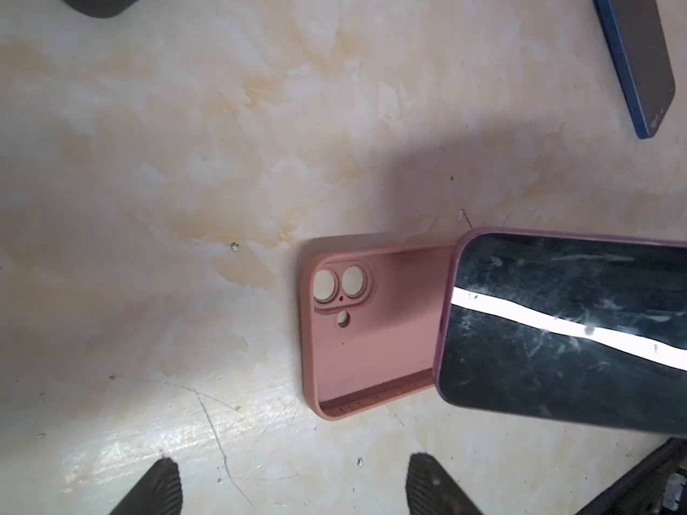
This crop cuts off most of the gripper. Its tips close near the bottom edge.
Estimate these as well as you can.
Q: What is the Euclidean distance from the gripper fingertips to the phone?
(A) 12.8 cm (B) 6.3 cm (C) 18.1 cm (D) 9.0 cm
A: (A) 12.8 cm
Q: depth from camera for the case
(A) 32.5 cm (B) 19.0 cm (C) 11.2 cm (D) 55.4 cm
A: (B) 19.0 cm
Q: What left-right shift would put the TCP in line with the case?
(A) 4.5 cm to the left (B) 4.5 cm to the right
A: (B) 4.5 cm to the right
